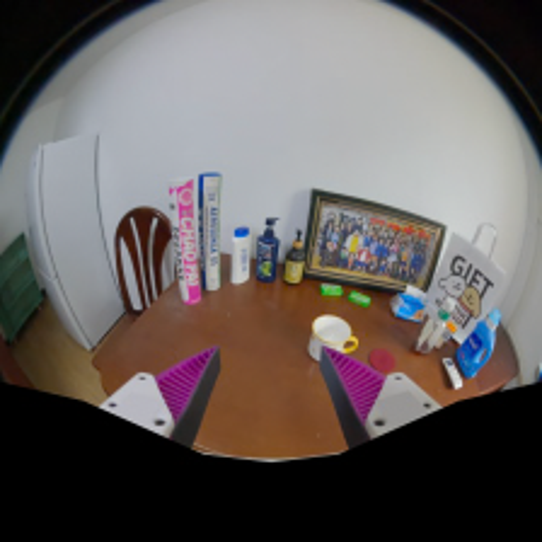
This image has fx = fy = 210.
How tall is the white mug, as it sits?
It stands 9.2 centimeters high.
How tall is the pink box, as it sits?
I'd say 35.9 centimeters.
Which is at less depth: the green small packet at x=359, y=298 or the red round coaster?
The red round coaster sits closer.
